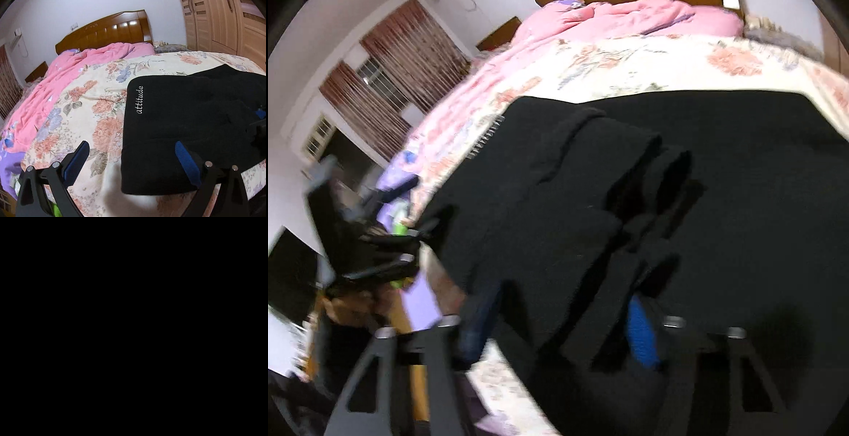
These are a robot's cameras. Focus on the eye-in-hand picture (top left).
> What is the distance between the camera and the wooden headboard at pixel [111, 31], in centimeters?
Looks like 134.6 cm.
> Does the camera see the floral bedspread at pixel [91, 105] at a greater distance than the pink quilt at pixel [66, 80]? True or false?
false
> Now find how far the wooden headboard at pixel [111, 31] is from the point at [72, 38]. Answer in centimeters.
Best guess: 76.7 cm.
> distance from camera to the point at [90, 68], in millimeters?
523 mm.
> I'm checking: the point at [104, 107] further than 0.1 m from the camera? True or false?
true
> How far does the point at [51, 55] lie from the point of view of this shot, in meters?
It's roughly 1.708 m from the lens.
